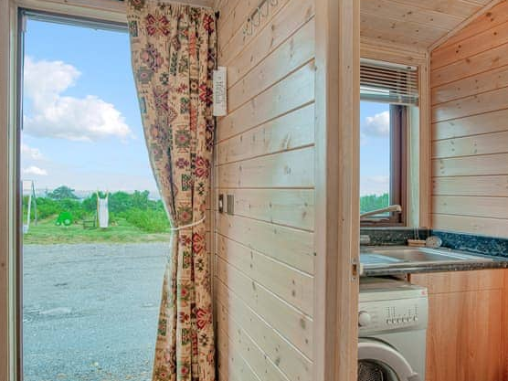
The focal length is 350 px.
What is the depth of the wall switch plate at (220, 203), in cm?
199.6
